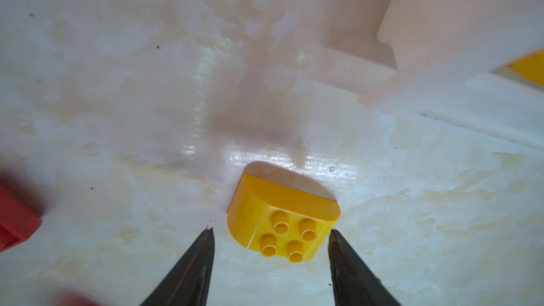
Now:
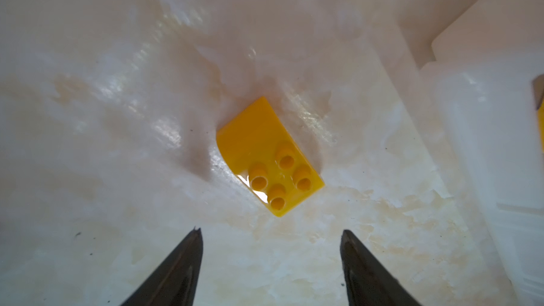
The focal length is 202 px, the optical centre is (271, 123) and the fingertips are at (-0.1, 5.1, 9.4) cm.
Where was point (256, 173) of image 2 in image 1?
[263, 245]
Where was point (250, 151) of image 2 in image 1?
[251, 228]
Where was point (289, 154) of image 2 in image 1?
[279, 223]
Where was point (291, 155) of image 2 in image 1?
[282, 221]
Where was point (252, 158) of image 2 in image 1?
[254, 234]
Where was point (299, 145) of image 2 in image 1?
[301, 190]
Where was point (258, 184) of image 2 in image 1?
[268, 252]
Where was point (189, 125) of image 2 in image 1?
[207, 219]
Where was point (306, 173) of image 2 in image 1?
[307, 225]
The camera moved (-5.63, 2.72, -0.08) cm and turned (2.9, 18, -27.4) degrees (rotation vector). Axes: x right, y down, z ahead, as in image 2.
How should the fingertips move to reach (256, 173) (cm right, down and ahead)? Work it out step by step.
Match in image 1: (263, 245)
Lens distortion: small
Without the rotation = (263, 245) rotated by (-2.9, -18, 27.4) degrees = (129, 238)
Disparity in x = 129 - 256 = -127 px
Pixels from centre = 129 - 271 = -142 px
Depth = (focal length * move right - pixels from centre * move ahead) / disparity = (202 * (-5.63) - (-142) * (-0.08)) / (-127) = (-1137.26 - 11.36) / (-127) = -1148.62 / (-127) = 9.0 cm
Right of the camera = (x - centre x) * depth / focal length = (256 - 271) * 9.0 / 202 = -0.7 cm
Down from the camera = (y - centre y) * depth / focal length = (173 - 123) * 9.0 / 202 = 2.2 cm
From the fingertips = (right, down, depth) - fingertips = (-0.7, 2.2, 9.0) - (-0.1, 5.1, 9.4) = (-0.6, -2.9, -0.4) cm
Between the fingers? no
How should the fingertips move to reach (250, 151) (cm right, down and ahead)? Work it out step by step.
Match in image 1: (251, 228)
Lens distortion: small
Without the rotation = (251, 228) rotated by (-2.9, -18, 27.4) degrees = (125, 215)
Disparity in x = 125 - 250 = -125 px
Pixels from centre = 125 - 271 = -146 px
Depth = (focal length * move right - pixels from centre * move ahead) / disparity = (202 * (-5.63) - (-146) * (-0.08)) / (-125) = (-1137.26 - 11.68) / (-125) = -1148.94 / (-125) = 9.2 cm
Right of the camera = (x - centre x) * depth / focal length = (250 - 271) * 9.2 / 202 = -1.0 cm
Down from the camera = (y - centre y) * depth / focal length = (151 - 123) * 9.2 / 202 = 1.3 cm
From the fingertips = (right, down, depth) - fingertips = (-1.0, 1.3, 9.2) - (-0.1, 5.1, 9.4) = (-0.9, -3.8, -0.2) cm
Between the fingers? no
